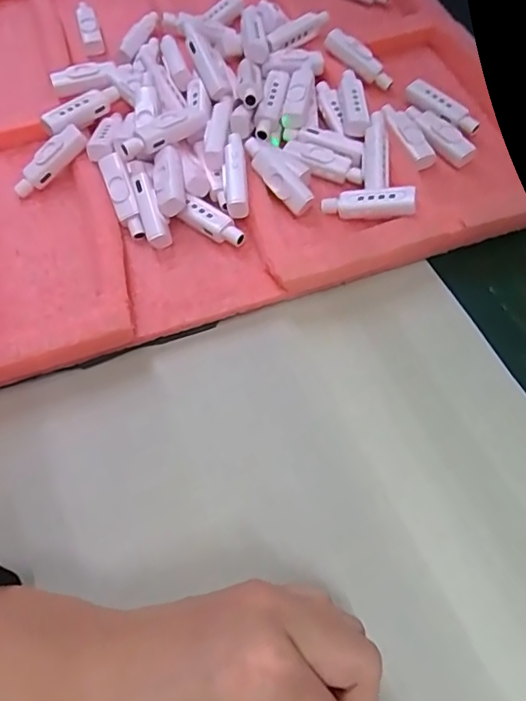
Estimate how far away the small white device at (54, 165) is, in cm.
34.0
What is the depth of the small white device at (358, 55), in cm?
38.6
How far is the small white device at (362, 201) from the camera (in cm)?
32.5
